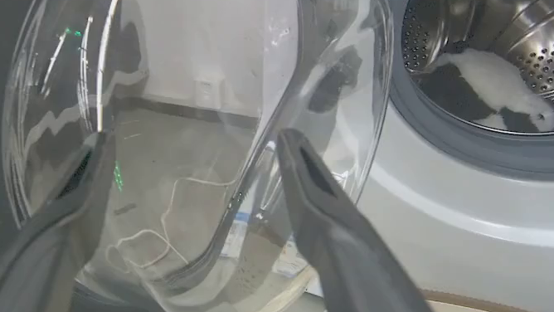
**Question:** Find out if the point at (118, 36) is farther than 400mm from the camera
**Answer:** No

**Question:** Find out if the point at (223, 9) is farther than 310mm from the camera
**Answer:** No

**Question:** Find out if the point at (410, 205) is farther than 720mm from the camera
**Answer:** No

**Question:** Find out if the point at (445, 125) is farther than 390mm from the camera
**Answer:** Yes

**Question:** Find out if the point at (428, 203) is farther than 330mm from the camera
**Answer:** Yes

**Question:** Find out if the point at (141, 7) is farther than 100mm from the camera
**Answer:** Yes

